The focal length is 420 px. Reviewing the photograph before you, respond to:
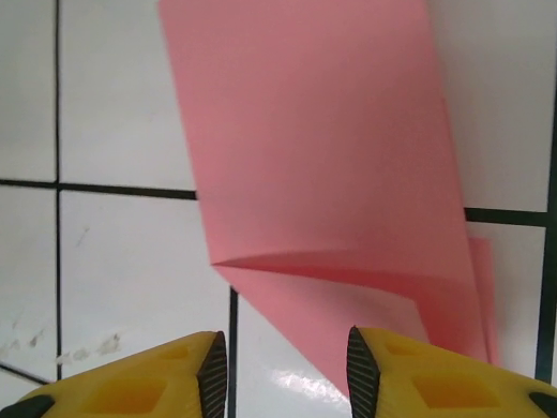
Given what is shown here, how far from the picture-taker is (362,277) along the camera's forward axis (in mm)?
128

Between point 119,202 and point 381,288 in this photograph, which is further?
point 119,202

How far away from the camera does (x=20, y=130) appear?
210 mm

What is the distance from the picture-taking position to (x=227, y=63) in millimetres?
151

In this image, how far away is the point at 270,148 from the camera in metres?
0.144

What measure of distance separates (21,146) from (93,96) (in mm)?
56

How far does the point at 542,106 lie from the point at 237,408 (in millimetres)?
145

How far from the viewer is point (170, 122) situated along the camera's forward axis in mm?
167

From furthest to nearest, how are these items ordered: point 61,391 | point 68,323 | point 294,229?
point 68,323 → point 294,229 → point 61,391

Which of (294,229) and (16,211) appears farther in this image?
(16,211)

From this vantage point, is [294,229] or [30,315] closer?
[294,229]

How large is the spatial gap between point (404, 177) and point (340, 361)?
0.202 ft

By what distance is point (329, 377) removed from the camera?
144 mm

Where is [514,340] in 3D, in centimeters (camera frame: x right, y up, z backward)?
(6.6, -3.7, -11.9)

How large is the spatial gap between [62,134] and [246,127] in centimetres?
10.2

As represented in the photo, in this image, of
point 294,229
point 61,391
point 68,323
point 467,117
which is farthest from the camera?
point 68,323

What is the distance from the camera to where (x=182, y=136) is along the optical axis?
0.541ft

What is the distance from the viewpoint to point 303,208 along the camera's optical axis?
0.137 metres

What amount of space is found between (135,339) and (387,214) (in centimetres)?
12.5

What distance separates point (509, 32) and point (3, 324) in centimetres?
26.5

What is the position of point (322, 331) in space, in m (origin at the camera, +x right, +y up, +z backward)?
(0.014, -0.039, -0.137)

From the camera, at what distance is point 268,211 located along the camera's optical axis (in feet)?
0.478

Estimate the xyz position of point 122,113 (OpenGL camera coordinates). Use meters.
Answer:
(-0.066, 0.041, -0.178)
